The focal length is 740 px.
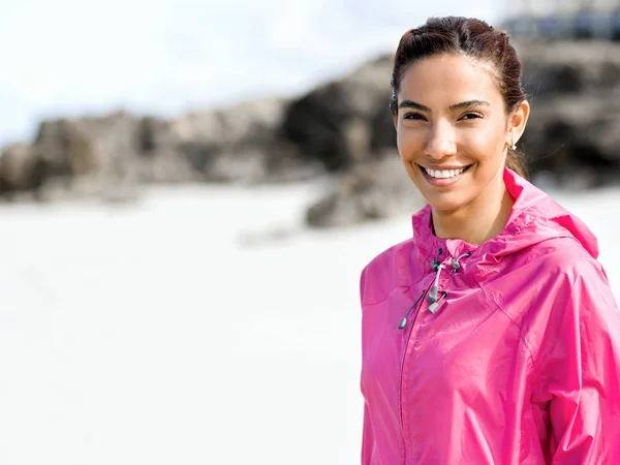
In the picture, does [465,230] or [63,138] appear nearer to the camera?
[465,230]

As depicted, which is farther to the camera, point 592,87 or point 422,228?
point 592,87

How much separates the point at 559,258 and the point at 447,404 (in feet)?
1.01

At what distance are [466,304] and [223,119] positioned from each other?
22486 mm

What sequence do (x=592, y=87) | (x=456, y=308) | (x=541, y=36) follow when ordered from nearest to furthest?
(x=456, y=308)
(x=592, y=87)
(x=541, y=36)

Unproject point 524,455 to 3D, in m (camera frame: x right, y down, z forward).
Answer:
(0.36, 0.37, 1.23)

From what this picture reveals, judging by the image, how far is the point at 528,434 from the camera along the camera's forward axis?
4.05 ft

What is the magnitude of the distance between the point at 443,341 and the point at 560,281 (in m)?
0.22

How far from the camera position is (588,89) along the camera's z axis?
1186cm

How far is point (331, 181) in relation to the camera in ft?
51.7

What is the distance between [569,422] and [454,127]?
1.77 feet

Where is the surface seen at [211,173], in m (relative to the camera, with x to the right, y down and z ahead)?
(-2.61, -1.57, 19.56)

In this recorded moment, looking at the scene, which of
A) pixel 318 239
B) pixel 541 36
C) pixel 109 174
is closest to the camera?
pixel 318 239

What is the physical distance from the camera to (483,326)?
4.10ft

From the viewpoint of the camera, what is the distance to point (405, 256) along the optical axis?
154cm

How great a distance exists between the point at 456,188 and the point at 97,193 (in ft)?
49.7

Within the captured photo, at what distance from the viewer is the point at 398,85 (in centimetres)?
146

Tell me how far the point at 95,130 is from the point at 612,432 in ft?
69.1

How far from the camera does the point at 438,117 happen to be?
134 cm

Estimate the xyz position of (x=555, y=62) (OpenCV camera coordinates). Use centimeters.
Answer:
(422, -292, 1270)

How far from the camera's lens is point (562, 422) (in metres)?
1.19

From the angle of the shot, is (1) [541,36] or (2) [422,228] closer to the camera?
(2) [422,228]

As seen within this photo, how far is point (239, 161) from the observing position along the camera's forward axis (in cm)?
1956
